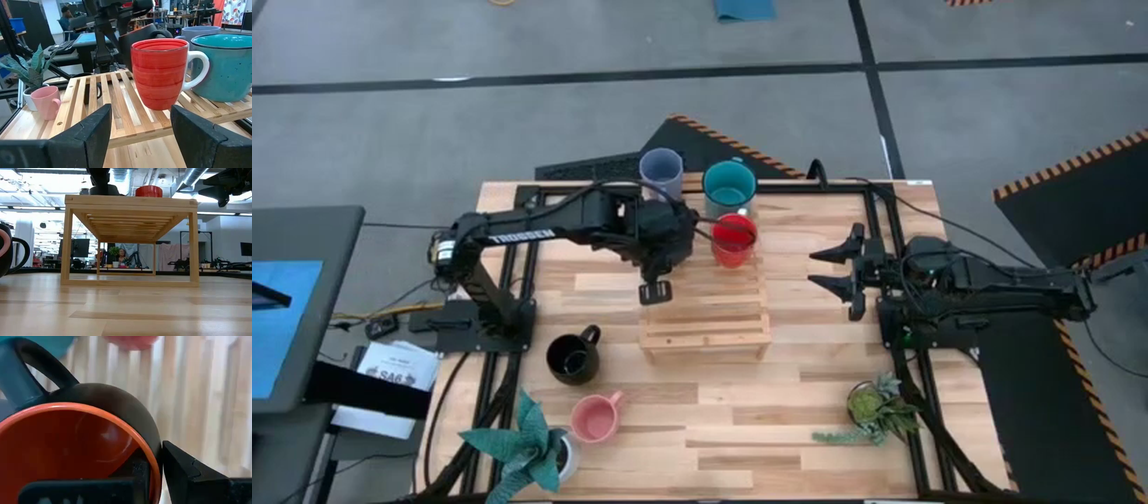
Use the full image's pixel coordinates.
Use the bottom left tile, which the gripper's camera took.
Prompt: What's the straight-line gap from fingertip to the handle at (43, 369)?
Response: 88 millimetres.

